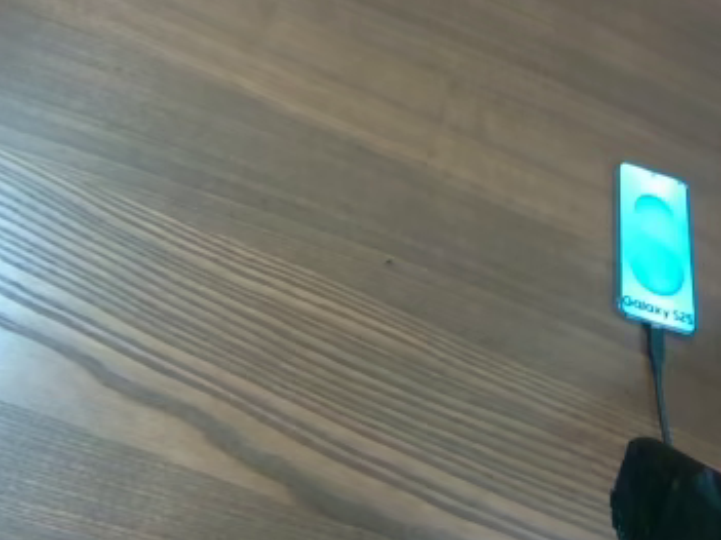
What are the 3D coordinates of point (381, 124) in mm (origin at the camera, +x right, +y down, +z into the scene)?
(15, -118, 539)

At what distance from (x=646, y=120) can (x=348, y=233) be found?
0.33 m

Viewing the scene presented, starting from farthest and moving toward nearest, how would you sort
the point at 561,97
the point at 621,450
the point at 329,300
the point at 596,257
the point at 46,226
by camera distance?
1. the point at 561,97
2. the point at 596,257
3. the point at 621,450
4. the point at 329,300
5. the point at 46,226

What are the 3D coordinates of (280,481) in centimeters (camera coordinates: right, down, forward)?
(-5.1, 13.1, 41.6)

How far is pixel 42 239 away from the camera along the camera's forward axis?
1.372ft

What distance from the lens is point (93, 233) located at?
43.0 centimetres

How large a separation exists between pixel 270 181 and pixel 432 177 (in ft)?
0.44

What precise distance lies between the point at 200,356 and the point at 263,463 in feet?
0.26

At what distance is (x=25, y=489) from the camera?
0.37m

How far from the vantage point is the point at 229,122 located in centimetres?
49.4

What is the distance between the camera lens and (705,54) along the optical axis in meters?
0.70

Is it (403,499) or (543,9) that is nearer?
(403,499)

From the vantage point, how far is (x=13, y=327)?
0.39 meters

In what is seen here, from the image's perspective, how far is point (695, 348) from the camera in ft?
1.83

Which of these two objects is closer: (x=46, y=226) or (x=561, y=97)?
(x=46, y=226)

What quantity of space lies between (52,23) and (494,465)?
17.82 inches

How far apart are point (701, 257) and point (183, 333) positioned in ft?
1.45

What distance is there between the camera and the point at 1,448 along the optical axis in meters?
0.37

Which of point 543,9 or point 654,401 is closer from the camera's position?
point 654,401

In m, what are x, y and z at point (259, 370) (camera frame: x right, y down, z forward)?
(-0.067, 0.066, 0.436)

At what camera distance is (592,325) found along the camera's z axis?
0.54 meters

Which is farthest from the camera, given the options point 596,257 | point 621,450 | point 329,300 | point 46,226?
point 596,257

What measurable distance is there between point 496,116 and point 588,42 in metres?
0.15
